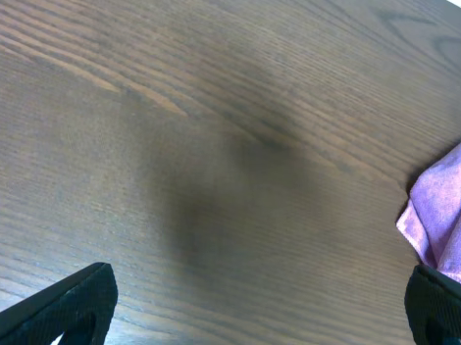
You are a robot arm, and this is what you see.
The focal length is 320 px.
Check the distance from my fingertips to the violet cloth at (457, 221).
309 mm
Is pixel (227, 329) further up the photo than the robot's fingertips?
no
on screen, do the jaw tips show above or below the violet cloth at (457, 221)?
below
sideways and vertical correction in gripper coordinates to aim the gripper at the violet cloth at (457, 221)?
right 205 mm, then down 120 mm
